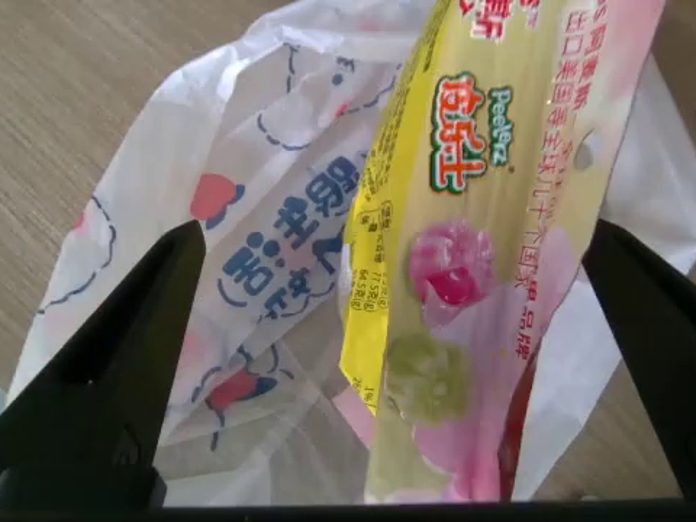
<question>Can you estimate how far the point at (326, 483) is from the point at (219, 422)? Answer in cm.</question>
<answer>approximately 6.5 centimeters</answer>
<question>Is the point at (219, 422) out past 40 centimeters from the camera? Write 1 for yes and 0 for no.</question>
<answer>0</answer>
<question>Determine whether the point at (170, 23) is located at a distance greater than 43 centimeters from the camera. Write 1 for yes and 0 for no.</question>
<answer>0</answer>
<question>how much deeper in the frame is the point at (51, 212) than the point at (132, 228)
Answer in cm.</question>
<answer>approximately 4.0 centimeters</answer>
